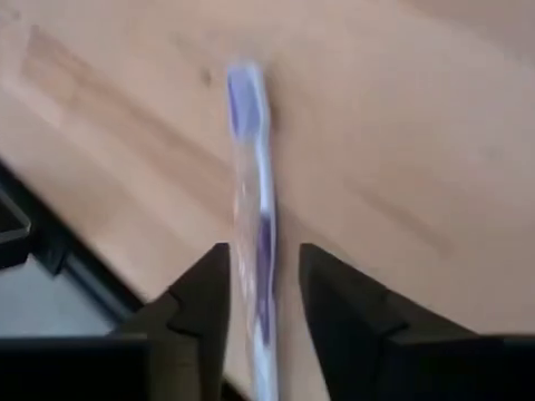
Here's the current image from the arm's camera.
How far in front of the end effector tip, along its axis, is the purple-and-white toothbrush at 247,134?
About 6.9 cm
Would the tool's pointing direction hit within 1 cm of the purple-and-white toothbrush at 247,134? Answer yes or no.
No
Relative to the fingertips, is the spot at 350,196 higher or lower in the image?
Higher
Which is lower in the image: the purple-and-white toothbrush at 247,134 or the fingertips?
The fingertips
